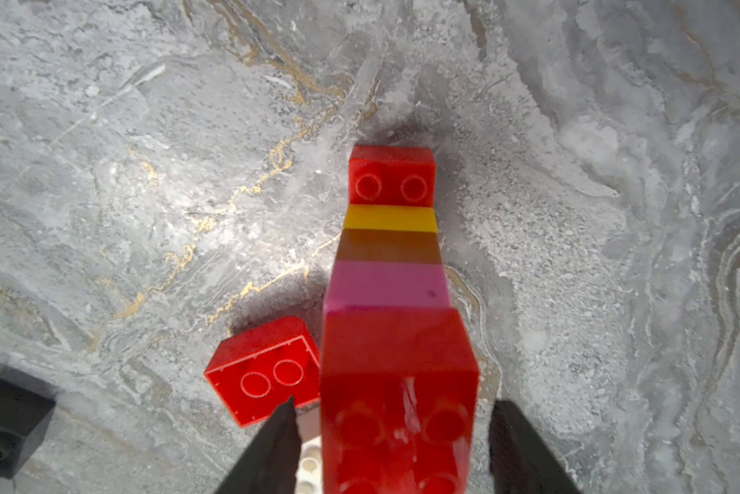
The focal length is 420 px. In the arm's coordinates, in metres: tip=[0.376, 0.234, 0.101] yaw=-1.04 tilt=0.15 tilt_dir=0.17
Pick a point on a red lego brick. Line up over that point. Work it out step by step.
Red lego brick: pixel (390, 174)
Where the gripper would land: (402, 428)
Error right in the picture ≈ -0.001 m
Error up in the picture ≈ 0.036 m
Picture right, in the arm's axes = (cos(yaw), sin(yaw)) = (cos(-1.04), sin(-1.04)) = (0.506, -0.862)
Picture up, in the arm's axes = (-sin(yaw), cos(yaw)) = (0.862, 0.506)
Move = error right × picture right + error up × picture up = -0.001 × (0.506, -0.862) + 0.036 × (0.862, 0.506) = (0.031, 0.019) m
Goal = tip + move = (0.376, 0.234) + (0.031, 0.019) = (0.407, 0.253) m
Distance to move = √(0.031² + 0.019²) = 0.036 m
Already lined up (within 0.02 m)? 0.036 ≥ 0.02, so no
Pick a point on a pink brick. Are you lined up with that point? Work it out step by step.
Pink brick: pixel (365, 284)
Where the gripper would land: (402, 428)
Error right in the picture ≈ -0.009 m
Error up in the picture ≈ 0.023 m
Picture right, in the arm's axes = (cos(yaw), sin(yaw)) = (cos(-1.04), sin(-1.04)) = (0.506, -0.862)
Picture up, in the arm's axes = (-sin(yaw), cos(yaw)) = (0.862, 0.506)
Move = error right × picture right + error up × picture up = -0.009 × (0.506, -0.862) + 0.023 × (0.862, 0.506) = (0.015, 0.019) m
Goal = tip + move = (0.376, 0.234) + (0.015, 0.019) = (0.391, 0.253) m
Distance to move = √(0.015² + 0.019²) = 0.024 m
Lined up (within 0.02 m)? 0.024 ≥ 0.02, so no
